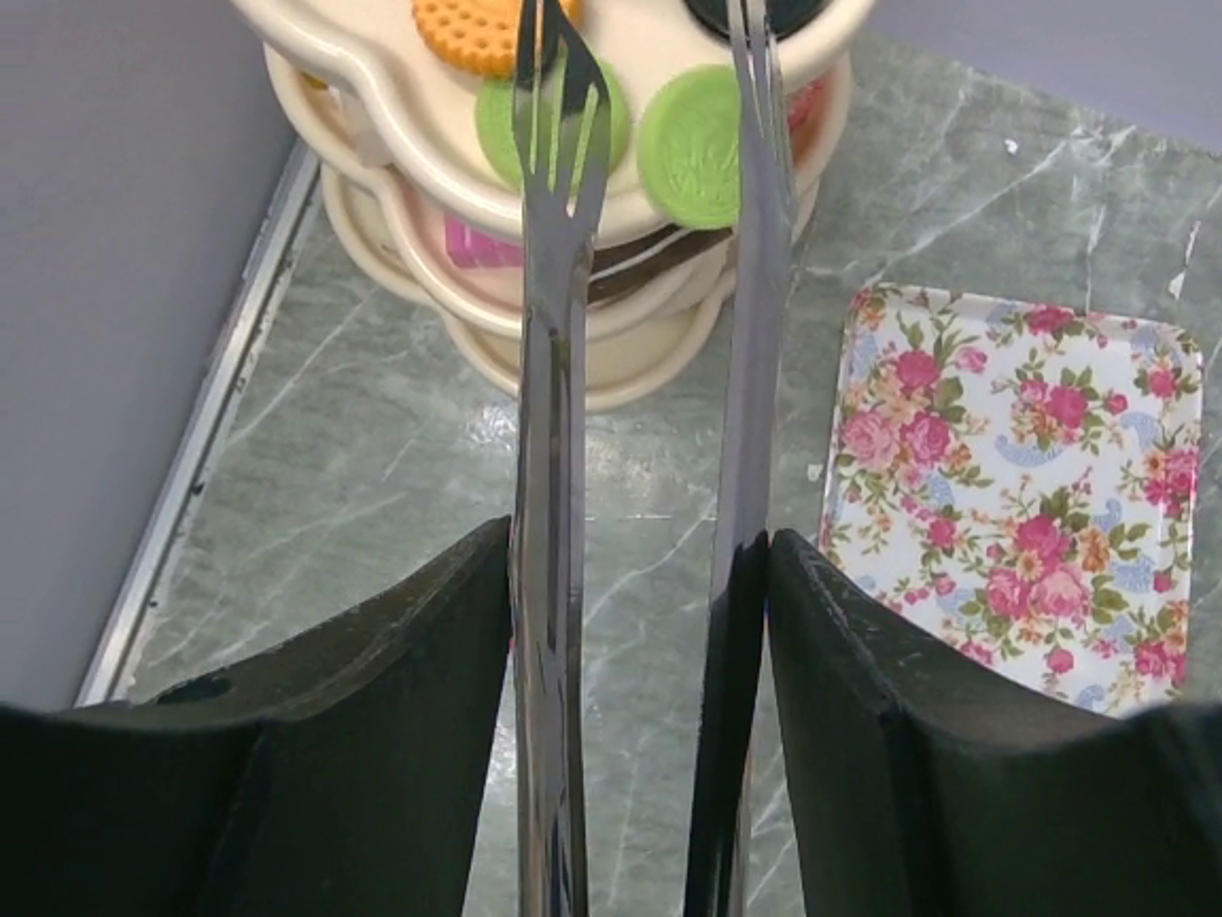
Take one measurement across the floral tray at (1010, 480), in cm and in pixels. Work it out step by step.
Actual span: about 21.1 cm
Opposite edges: (829, 477), (1191, 523)
Apparent span = sqrt((1191 - 829)^2 + (523 - 477)^2) = 365 px
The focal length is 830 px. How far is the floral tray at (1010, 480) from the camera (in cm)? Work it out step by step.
Distance = focal length * actual span / apparent span = 830 * 21.1 / 365 = 48.0 cm
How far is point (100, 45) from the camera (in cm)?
35.1
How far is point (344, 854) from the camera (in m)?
0.073
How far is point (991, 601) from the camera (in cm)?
47.4
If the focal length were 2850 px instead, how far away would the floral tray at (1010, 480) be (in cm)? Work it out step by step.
Distance = focal length * actual span / apparent span = 2850 * 21.1 / 365 = 164.8 cm
